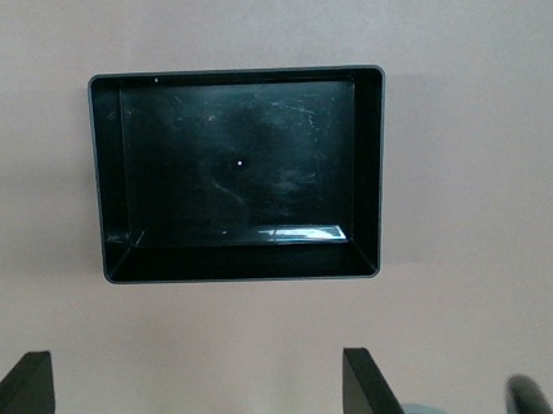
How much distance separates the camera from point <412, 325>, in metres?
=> roughly 0.712 m
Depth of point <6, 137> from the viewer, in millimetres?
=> roughly 613 mm
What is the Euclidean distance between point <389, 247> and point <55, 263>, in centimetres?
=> roughly 45.7 cm
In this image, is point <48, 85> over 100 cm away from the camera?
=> no
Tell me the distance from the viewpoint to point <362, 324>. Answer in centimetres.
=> roughly 70.8 cm
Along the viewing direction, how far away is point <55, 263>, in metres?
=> roughly 0.659 m
